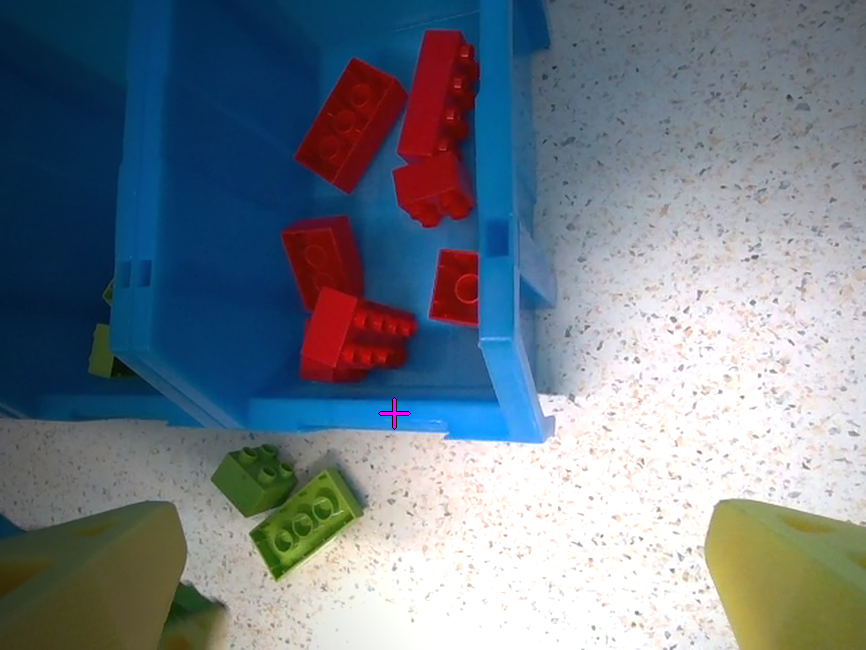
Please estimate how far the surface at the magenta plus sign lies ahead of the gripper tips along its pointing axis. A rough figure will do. Roughly 12 centimeters ahead of the tips.
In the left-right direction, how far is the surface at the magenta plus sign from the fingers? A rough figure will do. Something like 2 centimeters left.
